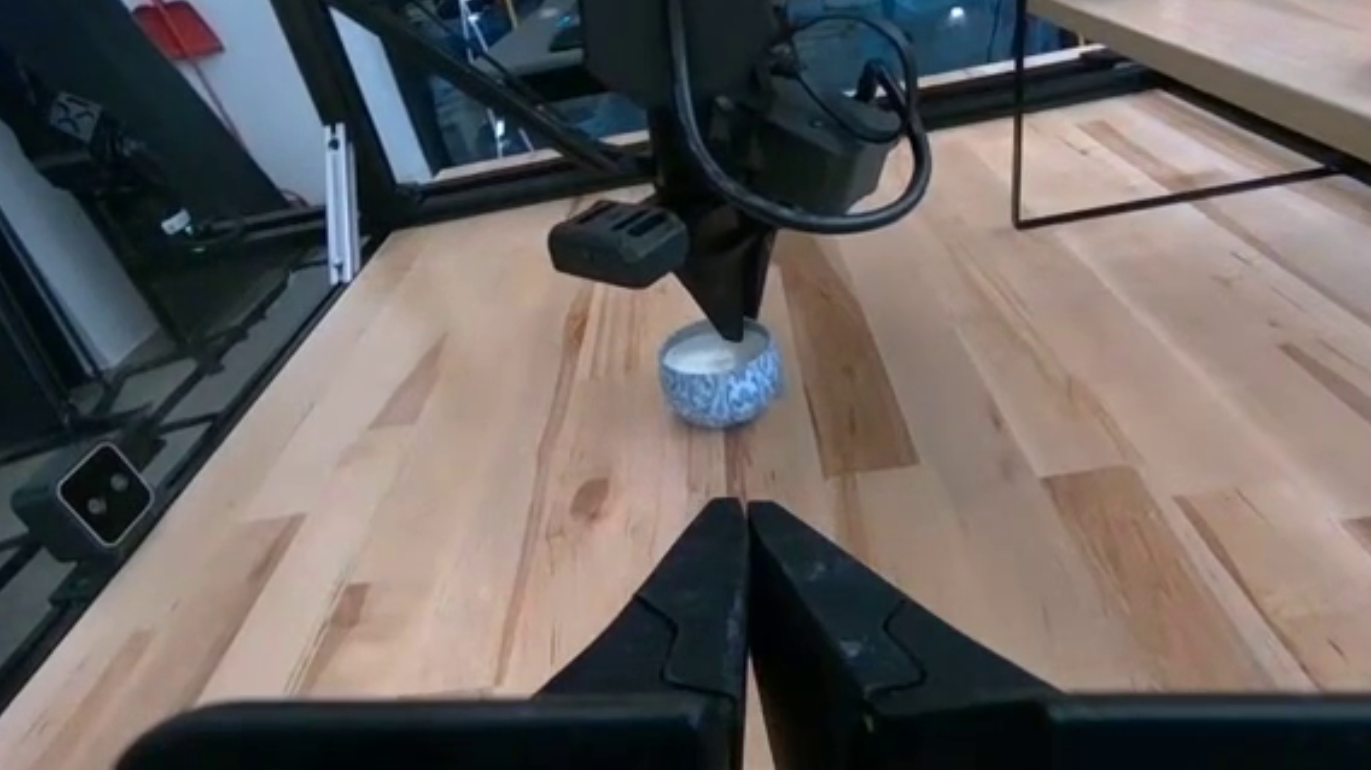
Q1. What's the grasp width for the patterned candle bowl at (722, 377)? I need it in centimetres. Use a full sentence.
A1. The width across the patterned candle bowl at (722, 377) works out to 6.1 cm.

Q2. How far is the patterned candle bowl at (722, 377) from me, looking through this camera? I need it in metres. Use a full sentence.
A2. Seen from the camera, the patterned candle bowl at (722, 377) lies at a depth of 0.383 m.

